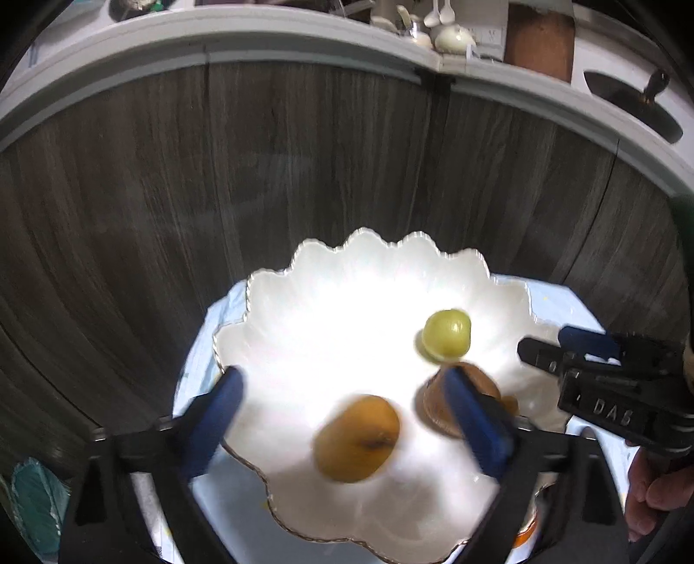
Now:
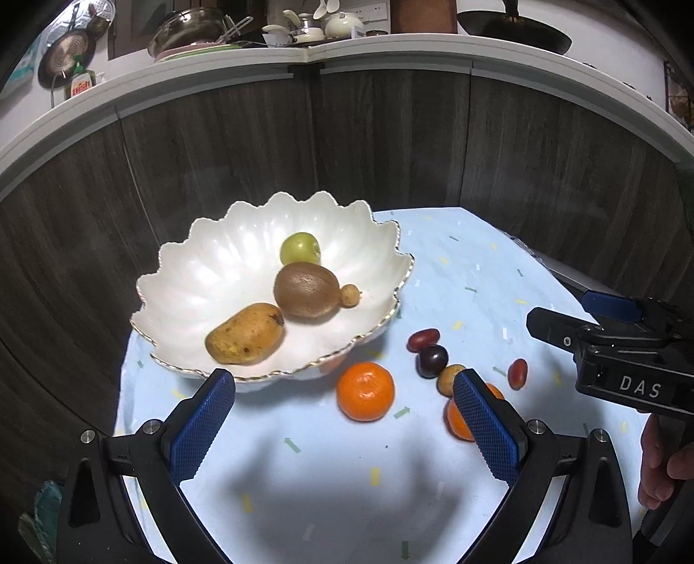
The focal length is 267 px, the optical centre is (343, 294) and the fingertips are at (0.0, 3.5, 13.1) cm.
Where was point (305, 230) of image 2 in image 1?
[453, 301]
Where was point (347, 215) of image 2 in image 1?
[499, 293]
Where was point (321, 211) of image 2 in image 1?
[467, 275]
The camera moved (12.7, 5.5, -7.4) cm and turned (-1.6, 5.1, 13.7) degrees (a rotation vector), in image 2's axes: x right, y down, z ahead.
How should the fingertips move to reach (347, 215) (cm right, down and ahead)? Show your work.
Same point in image 1: (499, 293)
Lens distortion: too large to triangulate
Estimated depth ≈ 32.5 cm
Right of the camera ≈ 0.5 cm
Down from the camera ≈ -9.9 cm
Offset = (right, down, depth) - fingertips = (0.5, -9.9, 32.5) - (0.0, 3.5, 13.1) = (0.5, -13.4, 19.4) cm
Would closing now pinch that exact spot? no
